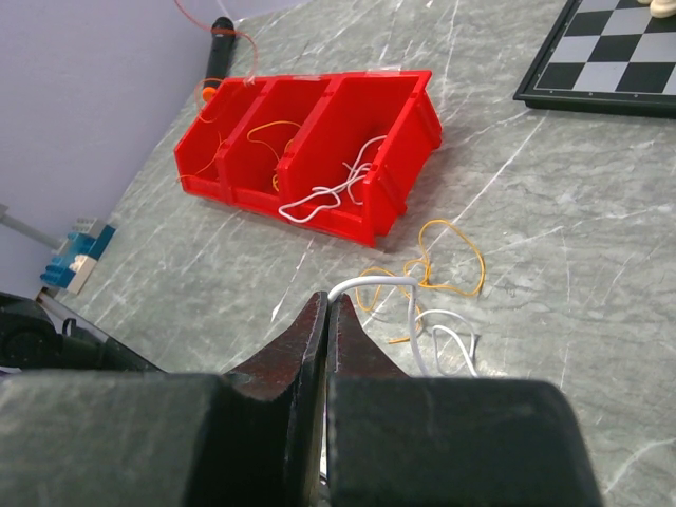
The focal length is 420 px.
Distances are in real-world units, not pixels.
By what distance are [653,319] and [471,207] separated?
0.175 meters

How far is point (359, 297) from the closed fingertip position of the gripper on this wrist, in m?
0.270

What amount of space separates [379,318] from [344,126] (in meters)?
0.236

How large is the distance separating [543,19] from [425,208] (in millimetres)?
276

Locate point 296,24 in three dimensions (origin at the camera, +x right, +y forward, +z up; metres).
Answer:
(-0.096, 0.787, 0.433)

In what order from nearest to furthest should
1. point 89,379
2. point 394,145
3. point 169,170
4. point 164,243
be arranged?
1. point 89,379
2. point 394,145
3. point 164,243
4. point 169,170

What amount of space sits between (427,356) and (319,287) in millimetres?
145

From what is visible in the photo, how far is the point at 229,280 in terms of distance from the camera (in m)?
0.525

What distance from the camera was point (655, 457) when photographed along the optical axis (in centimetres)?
25.4

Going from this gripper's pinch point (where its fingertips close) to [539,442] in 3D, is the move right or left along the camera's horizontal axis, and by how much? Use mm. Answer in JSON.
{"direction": "right", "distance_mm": 20}

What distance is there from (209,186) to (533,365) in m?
0.452

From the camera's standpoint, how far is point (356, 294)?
422mm

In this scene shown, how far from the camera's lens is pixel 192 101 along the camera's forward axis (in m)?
0.849

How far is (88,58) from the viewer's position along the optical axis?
0.747 m

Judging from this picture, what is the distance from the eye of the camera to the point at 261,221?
55.0 centimetres

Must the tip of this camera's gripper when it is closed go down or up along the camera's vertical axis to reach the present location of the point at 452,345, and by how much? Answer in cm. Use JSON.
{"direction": "down", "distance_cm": 6.1}

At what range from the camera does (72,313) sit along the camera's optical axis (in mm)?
675

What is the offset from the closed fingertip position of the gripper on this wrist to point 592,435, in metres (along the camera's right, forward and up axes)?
(0.169, 0.125, -0.104)

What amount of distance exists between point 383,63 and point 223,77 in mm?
375

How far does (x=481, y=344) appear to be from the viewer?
0.338m

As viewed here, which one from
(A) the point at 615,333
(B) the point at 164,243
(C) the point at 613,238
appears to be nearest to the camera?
(A) the point at 615,333

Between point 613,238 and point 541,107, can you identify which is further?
point 541,107

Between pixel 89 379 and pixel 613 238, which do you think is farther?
pixel 613 238

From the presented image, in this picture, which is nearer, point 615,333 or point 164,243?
point 615,333

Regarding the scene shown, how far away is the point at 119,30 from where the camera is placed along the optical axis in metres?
0.781

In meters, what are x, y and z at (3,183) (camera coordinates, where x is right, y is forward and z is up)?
(-0.566, 0.678, 0.113)

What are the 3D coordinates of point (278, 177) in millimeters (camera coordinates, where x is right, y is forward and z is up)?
(-75, 457, 81)
